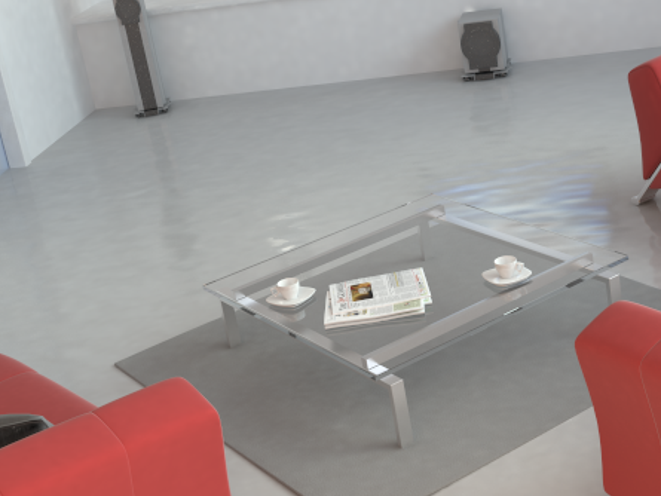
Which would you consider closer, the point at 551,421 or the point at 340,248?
the point at 551,421

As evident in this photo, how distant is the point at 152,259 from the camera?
623 centimetres

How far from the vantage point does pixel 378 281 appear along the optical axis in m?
4.67

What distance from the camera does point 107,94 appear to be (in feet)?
29.8

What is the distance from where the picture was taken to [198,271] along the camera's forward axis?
598 centimetres

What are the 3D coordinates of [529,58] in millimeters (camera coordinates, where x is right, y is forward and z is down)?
(1282, 8377, -1220)

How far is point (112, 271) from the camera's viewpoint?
6.17 m

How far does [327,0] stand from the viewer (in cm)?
851

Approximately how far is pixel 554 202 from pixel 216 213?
174 cm

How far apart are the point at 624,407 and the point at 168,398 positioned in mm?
1142

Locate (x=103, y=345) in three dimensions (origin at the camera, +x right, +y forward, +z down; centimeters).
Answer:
(-91, 541, 39)

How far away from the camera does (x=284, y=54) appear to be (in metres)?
8.71

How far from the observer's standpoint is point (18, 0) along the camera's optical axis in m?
8.19

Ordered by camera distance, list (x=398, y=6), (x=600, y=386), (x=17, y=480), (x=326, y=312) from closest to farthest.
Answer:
(x=17, y=480) < (x=600, y=386) < (x=326, y=312) < (x=398, y=6)

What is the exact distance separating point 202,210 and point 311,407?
2378 mm

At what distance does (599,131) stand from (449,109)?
114 cm

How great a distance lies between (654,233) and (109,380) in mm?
2288

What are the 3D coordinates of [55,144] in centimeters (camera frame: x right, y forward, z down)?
(-173, 845, -66)

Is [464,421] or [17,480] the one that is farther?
[464,421]

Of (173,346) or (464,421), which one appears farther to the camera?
(173,346)

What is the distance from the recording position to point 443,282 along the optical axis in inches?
183

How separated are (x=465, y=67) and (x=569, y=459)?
4530 millimetres

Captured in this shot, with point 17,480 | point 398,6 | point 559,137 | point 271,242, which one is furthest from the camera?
point 398,6
